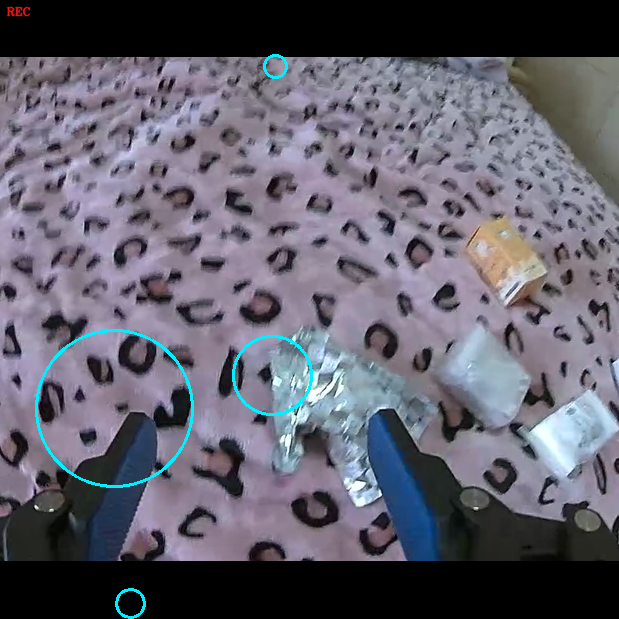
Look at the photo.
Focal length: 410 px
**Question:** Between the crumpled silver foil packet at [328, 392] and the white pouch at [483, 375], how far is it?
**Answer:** 13.9 cm

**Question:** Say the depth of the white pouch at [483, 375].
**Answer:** 32.7 cm

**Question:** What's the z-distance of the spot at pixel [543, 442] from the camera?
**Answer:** 31.5 cm

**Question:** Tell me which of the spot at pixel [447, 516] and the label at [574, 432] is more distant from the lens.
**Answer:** The label at [574, 432]

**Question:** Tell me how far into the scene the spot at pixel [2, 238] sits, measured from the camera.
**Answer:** 36.1 cm

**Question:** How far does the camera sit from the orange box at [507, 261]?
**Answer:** 38.5 cm

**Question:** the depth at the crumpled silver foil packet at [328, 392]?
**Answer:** 29.2 cm

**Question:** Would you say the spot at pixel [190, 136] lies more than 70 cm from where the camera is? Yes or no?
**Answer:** No

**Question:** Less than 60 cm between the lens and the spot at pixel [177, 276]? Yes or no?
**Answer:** Yes

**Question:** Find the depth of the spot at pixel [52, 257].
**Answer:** 36.0 cm

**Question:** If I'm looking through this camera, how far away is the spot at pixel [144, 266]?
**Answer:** 36.8 cm

